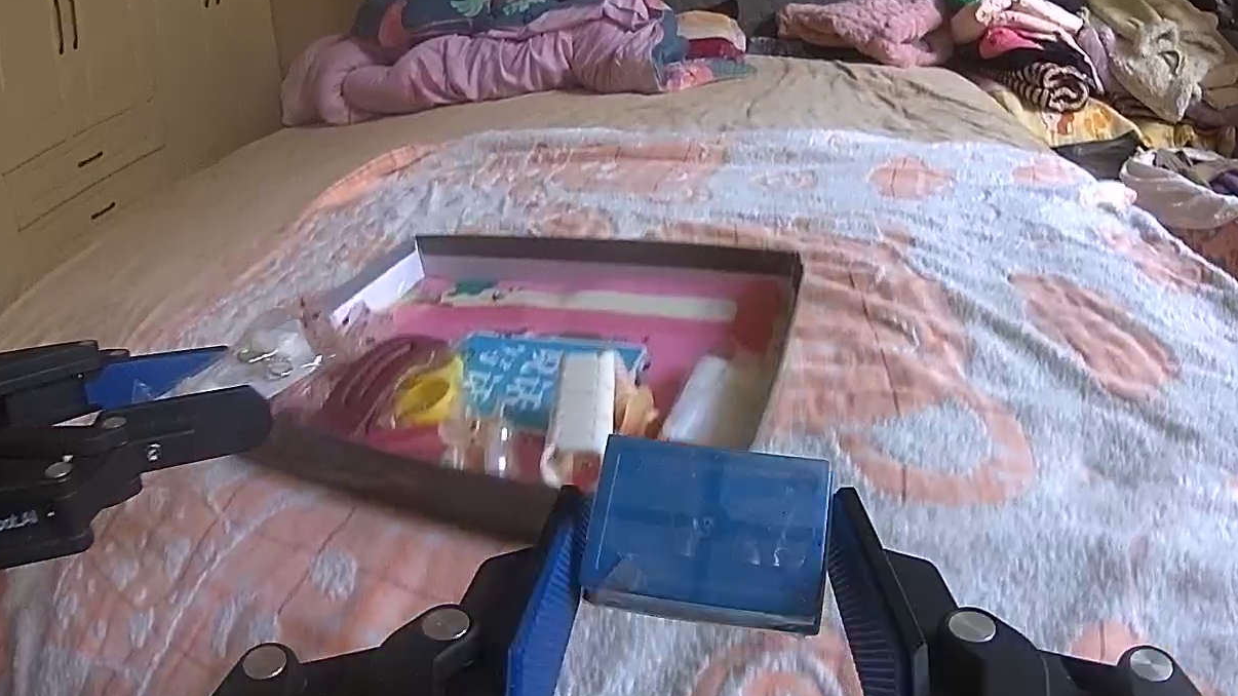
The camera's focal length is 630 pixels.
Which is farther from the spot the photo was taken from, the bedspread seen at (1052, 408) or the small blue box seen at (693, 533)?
The bedspread.
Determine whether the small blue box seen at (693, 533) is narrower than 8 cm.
Yes.
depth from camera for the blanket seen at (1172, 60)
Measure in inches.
44.8 in.
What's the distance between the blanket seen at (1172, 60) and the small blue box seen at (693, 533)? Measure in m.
1.735 m.
